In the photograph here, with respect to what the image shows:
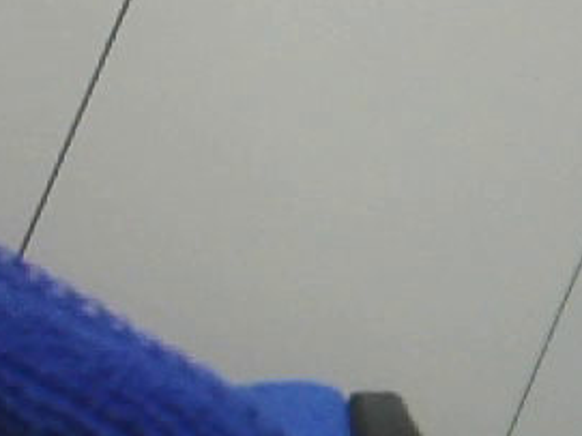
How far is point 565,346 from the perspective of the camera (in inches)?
30.73

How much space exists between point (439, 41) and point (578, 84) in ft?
0.35

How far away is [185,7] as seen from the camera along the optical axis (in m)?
0.82

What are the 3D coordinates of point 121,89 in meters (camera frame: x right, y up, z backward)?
(-0.131, 0.100, -0.833)

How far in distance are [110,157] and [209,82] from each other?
97mm

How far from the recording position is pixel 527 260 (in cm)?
78.3

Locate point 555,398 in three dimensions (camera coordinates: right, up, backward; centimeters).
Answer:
(19.3, -13.2, -78.3)

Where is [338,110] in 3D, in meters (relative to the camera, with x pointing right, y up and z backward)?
(0.036, 0.081, -0.804)

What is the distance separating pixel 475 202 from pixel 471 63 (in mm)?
103

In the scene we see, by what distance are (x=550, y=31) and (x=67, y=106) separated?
14.62 inches

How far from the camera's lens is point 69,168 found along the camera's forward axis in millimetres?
843

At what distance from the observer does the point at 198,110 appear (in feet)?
2.70

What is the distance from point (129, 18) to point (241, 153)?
0.14 metres

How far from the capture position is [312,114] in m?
0.81

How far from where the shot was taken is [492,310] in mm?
789

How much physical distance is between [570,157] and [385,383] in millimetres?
216

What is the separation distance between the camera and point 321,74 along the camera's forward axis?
80.5 cm

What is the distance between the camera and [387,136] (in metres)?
0.80
